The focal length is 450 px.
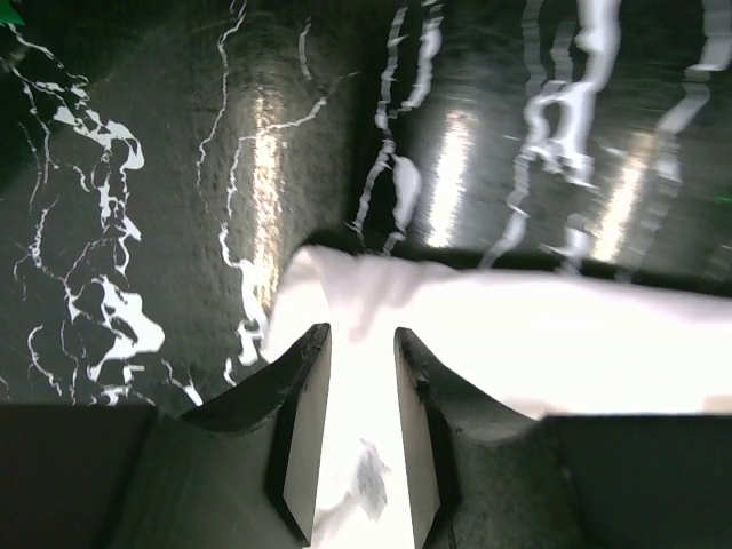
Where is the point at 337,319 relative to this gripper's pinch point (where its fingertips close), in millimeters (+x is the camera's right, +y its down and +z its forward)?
(-10, -3, 28)

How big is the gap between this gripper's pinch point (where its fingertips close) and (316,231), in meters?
0.046

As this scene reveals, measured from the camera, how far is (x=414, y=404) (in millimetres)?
91

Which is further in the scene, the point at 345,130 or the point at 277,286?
the point at 277,286

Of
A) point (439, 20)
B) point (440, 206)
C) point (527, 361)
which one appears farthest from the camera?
point (527, 361)

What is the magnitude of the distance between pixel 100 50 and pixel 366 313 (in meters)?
0.127

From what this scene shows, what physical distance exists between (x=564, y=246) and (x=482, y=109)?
2.46 inches

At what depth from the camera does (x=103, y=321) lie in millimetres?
192

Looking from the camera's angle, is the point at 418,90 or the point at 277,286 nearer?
the point at 418,90

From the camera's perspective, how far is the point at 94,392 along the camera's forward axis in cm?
21.2

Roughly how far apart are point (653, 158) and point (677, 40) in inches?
1.44

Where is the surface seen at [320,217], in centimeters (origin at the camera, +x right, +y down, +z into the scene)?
(-1.8, -2.3, 16.7)

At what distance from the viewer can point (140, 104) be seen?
149 mm

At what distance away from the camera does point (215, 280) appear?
0.594 ft

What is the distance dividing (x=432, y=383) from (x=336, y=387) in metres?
0.110

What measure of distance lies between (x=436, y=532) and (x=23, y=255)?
0.190m

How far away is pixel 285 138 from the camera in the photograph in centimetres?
15.4

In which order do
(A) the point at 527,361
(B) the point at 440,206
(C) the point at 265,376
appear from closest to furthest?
(C) the point at 265,376 → (B) the point at 440,206 → (A) the point at 527,361

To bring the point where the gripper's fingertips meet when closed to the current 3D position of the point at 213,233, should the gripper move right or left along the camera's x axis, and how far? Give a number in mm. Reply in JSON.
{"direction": "left", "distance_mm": 57}

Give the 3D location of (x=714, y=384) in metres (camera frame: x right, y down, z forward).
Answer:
(0.141, 0.043, 0.179)

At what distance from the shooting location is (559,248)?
172 mm

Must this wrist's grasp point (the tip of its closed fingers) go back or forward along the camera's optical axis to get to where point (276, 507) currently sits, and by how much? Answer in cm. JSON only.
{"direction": "back", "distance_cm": 8.5}

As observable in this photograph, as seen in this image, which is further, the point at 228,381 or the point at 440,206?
the point at 228,381

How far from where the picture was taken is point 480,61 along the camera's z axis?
0.463ft

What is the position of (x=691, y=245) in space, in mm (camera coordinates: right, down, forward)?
(125, -13, 170)

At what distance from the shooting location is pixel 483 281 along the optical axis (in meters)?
0.174

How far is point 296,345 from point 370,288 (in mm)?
60
